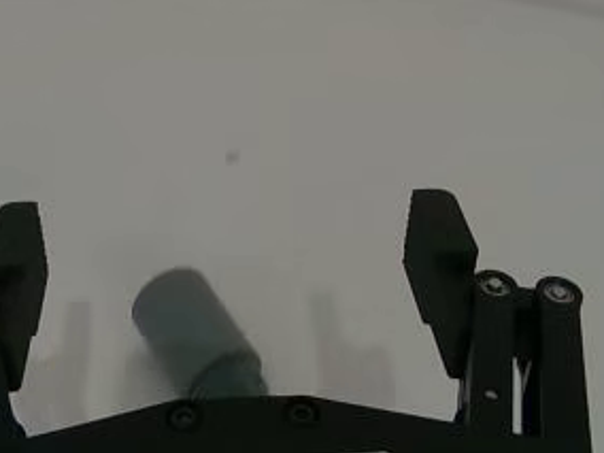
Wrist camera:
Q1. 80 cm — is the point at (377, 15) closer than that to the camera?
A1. yes

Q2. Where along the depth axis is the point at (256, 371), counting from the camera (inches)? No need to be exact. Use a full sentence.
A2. Seen from the camera, the point at (256, 371) lies at a depth of 10 in.

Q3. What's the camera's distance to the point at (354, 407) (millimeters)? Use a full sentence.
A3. The point at (354, 407) appears at a camera distance of 124 mm.

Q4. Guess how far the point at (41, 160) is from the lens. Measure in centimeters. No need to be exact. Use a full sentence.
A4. The depth of the point at (41, 160) is 31 cm.

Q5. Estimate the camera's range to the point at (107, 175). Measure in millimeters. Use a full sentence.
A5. The point at (107, 175) has a depth from the camera of 311 mm.

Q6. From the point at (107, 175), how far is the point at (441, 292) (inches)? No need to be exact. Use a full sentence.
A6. Going straight from the point at (107, 175) to the point at (441, 292) covers 7 in.

